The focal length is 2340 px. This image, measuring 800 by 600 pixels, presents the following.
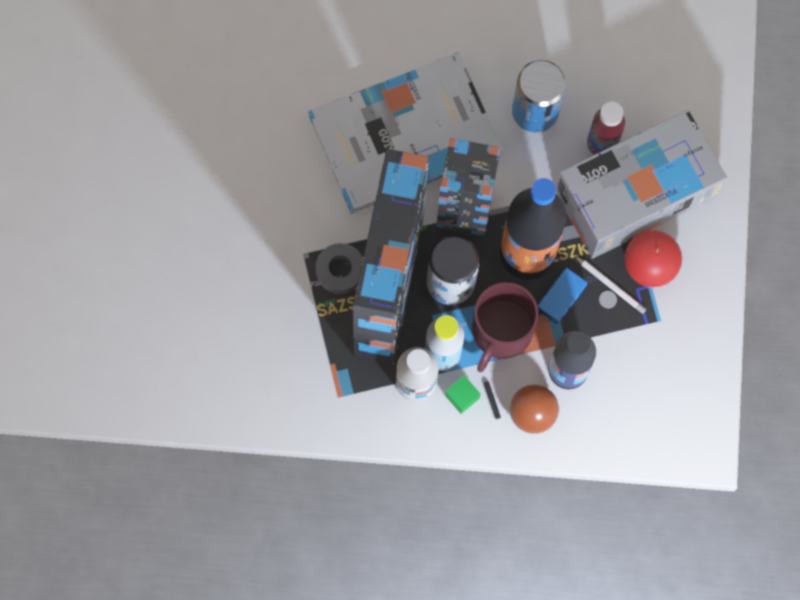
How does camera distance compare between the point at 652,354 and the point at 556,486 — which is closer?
the point at 652,354

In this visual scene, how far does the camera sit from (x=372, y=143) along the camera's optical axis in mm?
3222

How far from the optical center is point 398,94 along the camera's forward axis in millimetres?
3240

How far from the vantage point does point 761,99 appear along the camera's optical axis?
4.025 meters

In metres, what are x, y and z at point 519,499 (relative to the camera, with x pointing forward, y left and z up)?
(3.849, -0.197, -0.328)

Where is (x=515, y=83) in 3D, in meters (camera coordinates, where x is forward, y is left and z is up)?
(3.266, -0.161, 0.302)

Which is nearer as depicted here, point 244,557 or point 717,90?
point 717,90

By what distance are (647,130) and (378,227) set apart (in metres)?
0.456

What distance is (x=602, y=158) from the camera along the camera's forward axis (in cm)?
314.5

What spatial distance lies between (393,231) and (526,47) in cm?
49.1

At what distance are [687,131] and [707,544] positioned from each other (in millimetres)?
933

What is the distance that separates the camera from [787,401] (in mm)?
3896

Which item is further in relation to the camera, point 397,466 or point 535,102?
point 397,466

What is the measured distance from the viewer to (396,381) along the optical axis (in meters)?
3.139

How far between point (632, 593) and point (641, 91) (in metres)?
0.946

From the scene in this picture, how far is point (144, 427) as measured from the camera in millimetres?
3139

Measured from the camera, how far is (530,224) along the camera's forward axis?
9.806 feet

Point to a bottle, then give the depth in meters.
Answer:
(417, 374), 3.043 meters
